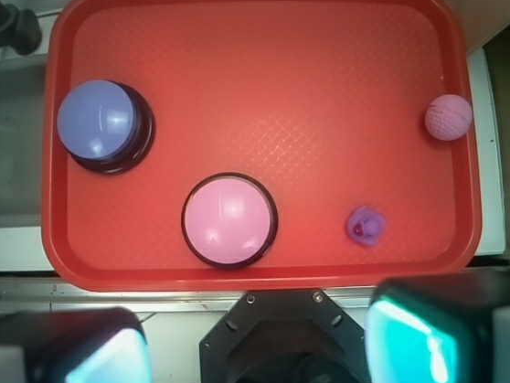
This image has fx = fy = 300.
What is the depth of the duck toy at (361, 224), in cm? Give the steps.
Physical size ≈ 3.3 cm
Edges: (349, 217), (380, 235)
Apparent size = √((380 − 349)² + (235 − 217)²) = 36 px
Depth = focal length × physical size ÷ apparent size = 300 × 3.3 ÷ 36 = 27.5 cm
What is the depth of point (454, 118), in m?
0.255
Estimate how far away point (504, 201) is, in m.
0.295
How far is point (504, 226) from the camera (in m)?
0.295
